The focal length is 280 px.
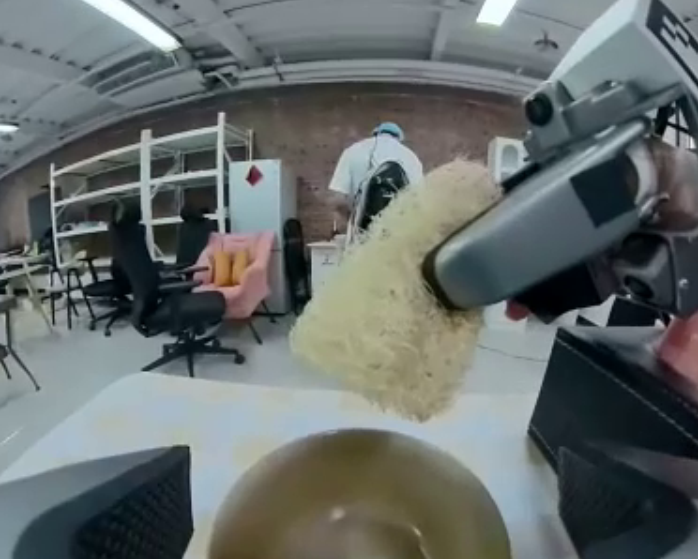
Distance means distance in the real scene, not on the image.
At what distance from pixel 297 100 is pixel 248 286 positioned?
2252 mm

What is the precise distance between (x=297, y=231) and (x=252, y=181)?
67.7 centimetres

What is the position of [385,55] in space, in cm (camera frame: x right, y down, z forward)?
(33.1, -251.1, 274.6)

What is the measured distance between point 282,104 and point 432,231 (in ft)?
11.994

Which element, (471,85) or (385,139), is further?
(471,85)

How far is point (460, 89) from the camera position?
270.6cm

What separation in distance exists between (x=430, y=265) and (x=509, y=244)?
1.25 inches

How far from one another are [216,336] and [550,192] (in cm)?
259.9

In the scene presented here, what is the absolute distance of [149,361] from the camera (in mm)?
1889

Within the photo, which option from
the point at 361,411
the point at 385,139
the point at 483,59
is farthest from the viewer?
the point at 483,59

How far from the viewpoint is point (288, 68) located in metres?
2.602

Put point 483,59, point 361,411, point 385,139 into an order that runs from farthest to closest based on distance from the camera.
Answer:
1. point 483,59
2. point 385,139
3. point 361,411

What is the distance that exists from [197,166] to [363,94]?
2117 millimetres

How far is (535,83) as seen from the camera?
7.266 feet

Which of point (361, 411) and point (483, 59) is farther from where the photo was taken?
point (483, 59)

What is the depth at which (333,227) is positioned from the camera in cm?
320.5

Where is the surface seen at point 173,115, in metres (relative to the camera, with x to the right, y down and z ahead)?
(-2.312, -2.163, 3.246)

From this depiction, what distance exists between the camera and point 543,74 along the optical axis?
2408 millimetres

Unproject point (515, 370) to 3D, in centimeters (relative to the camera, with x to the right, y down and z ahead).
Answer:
(115.3, 62.4, 169.1)

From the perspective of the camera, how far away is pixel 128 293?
107.01 inches

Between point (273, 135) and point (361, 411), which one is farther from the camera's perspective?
point (273, 135)

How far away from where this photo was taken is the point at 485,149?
278.1 cm

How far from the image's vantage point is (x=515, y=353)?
1949 mm
